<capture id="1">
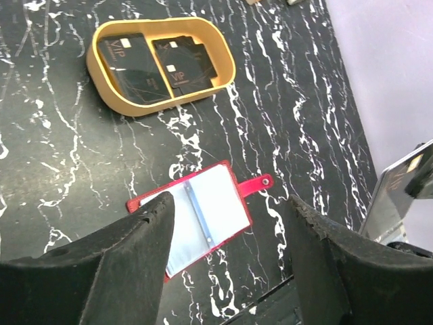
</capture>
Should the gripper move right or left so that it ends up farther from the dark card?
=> right
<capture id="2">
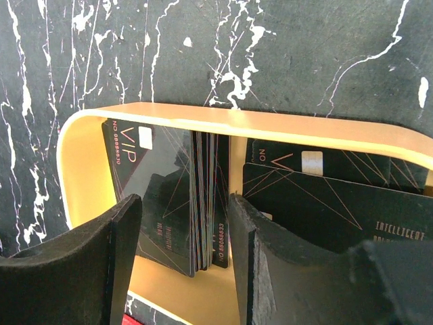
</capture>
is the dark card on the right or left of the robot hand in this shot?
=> right
